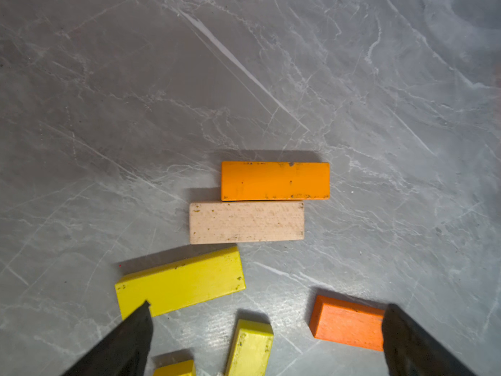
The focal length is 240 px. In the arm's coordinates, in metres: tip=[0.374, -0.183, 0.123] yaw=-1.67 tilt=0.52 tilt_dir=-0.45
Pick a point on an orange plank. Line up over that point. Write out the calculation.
Orange plank: at (251, 180)
Where the gripper would land: (244, 249)
Error right in the picture: about 0.005 m
Error up in the picture: about 0.053 m
Picture right, in the arm's axes = (cos(yaw), sin(yaw)) = (cos(-1.67), sin(-1.67)) = (-0.099, -0.995)
Picture up, in the arm's axes = (-sin(yaw), cos(yaw)) = (0.995, -0.099)
Move = error right * picture right + error up * picture up = 0.005 * (-0.099, -0.995) + 0.053 * (0.995, -0.099) = (0.052, -0.010) m
New position = tip + move = (0.374, -0.183) + (0.052, -0.010) = (0.426, -0.193) m
Distance to move = sqrt(0.052^2 + (-0.010)^2) = 0.053 m
Lined up before the move (within 0.02 m)? 0.053 >= 0.02, so no
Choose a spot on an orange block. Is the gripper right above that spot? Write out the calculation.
Orange block: at (345, 322)
Where the gripper would land: (244, 249)
Error right in the picture: about 0.082 m
Error up in the picture: about -0.058 m
Picture right, in the arm's axes = (cos(yaw), sin(yaw)) = (cos(-1.67), sin(-1.67)) = (-0.099, -0.995)
Picture up, in the arm's axes = (-sin(yaw), cos(yaw)) = (0.995, -0.099)
Move = error right * picture right + error up * picture up = 0.082 * (-0.099, -0.995) + (-0.058) * (0.995, -0.099) = (-0.066, -0.076) m
New position = tip + move = (0.374, -0.183) + (-0.066, -0.076) = (0.308, -0.259) m
Distance to move = sqrt((-0.066)^2 + (-0.076)^2) = 0.101 m
Lined up (within 0.02 m)? 0.101 >= 0.02, so no
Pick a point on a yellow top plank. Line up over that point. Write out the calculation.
Yellow top plank: at (194, 280)
Where the gripper would land: (244, 249)
Error right in the picture: about -0.039 m
Error up in the picture: about -0.017 m
Picture right, in the arm's axes = (cos(yaw), sin(yaw)) = (cos(-1.67), sin(-1.67)) = (-0.099, -0.995)
Picture up, in the arm's axes = (-sin(yaw), cos(yaw)) = (0.995, -0.099)
Move = error right * picture right + error up * picture up = -0.039 * (-0.099, -0.995) + (-0.017) * (0.995, -0.099) = (-0.013, 0.040) m
New position = tip + move = (0.374, -0.183) + (-0.013, 0.040) = (0.361, -0.143) m
Distance to move = sqrt((-0.013)^2 + 0.040^2) = 0.042 m
Lined up before the move (within 0.02 m)? 0.042 >= 0.02, so no
